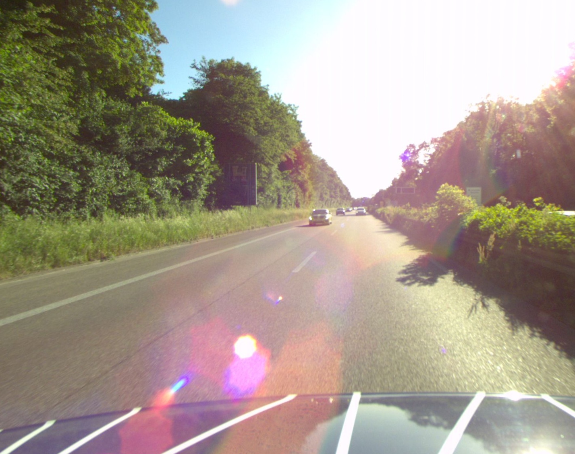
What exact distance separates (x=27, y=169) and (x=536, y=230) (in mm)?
16175

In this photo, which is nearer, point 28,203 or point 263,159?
point 28,203

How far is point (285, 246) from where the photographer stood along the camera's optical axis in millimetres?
16092

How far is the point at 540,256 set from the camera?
5.16m

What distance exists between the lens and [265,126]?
1611 inches

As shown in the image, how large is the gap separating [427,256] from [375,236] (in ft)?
26.5

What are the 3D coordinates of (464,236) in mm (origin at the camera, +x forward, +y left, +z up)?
(9516, -4996, -291)

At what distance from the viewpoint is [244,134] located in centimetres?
3711

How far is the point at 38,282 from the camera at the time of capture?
10501 millimetres

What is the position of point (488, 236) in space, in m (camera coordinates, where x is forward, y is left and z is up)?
(7.66, -4.62, -0.24)

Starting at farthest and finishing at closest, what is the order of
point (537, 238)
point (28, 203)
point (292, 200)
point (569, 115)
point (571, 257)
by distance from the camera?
point (292, 200), point (569, 115), point (28, 203), point (537, 238), point (571, 257)

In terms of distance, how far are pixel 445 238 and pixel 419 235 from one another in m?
6.02

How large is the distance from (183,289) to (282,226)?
82.1 feet

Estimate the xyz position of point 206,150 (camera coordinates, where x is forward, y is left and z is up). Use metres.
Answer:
(26.01, 5.12, 5.21)

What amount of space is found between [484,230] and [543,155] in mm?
42593

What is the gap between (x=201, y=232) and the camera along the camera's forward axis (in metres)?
20.9

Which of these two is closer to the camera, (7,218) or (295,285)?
(295,285)

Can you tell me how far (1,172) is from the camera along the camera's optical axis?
14.3 m

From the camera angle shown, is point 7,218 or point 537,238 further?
point 7,218

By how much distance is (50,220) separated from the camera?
16.1m

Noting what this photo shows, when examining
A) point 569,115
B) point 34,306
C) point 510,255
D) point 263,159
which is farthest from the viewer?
point 263,159

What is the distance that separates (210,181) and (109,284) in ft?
69.5

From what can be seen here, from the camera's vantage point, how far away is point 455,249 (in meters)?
11.0
